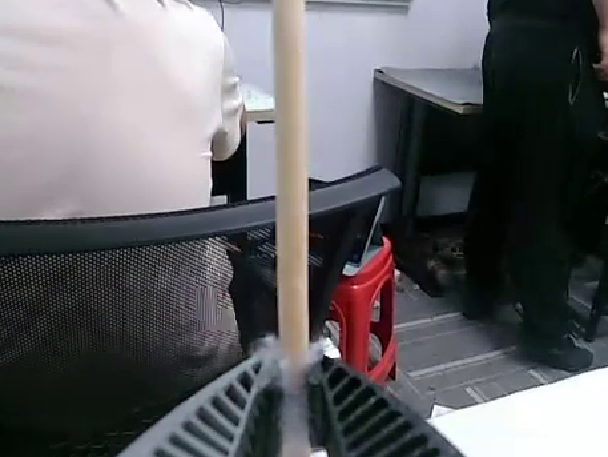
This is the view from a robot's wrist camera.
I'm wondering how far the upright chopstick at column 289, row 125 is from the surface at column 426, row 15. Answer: 2.40 metres
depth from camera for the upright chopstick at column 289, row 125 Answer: 0.12 metres
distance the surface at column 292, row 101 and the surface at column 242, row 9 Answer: 2.10 metres
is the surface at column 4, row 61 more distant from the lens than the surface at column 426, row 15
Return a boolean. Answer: false
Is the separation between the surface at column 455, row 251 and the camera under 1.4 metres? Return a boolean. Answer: false
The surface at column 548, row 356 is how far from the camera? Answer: 1.74 metres
